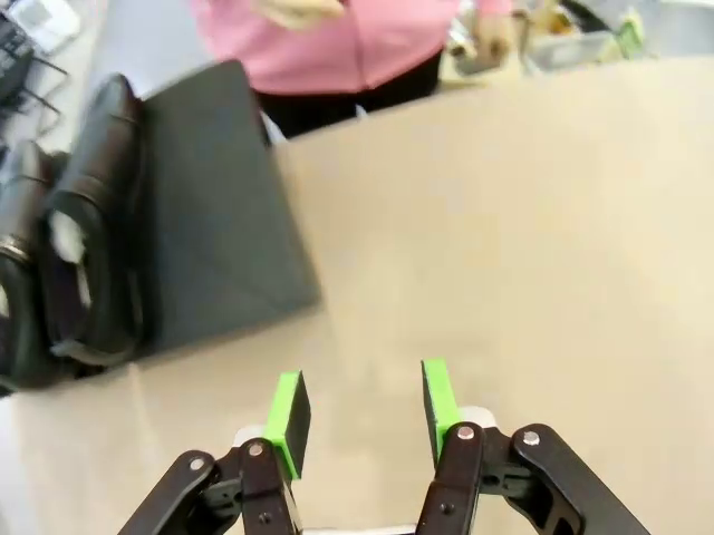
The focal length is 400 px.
Nearer to camera: the spot at 108,60, or the spot at 196,289? Format: JSON
Answer:
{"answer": "spot at 196,289"}
How far off is the stand at 212,212 from whoever took this picture? (Unit: centimeters) Format: JSON
Answer:
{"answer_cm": 32.7}
For this image, determine the depth of the spot at 90,453. (Unit: centimeters) Format: JSON
Answer:
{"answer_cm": 36.4}
Distance between the stand at 212,212 and the spot at 587,290 please
(Unit: centimeters) Format: JSON
Answer:
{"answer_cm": 35.1}
depth from camera for the spot at 587,290
(Unit: centimeters) Format: JSON
Answer:
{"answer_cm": 34.8}
Say the depth of the spot at 627,214. (Unit: centimeters) Format: JSON
Answer:
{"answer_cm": 36.1}
How far away does the spot at 624,388 sit from the point where this was shot? (Unit: centimeters) Format: JSON
Answer:
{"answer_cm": 31.7}
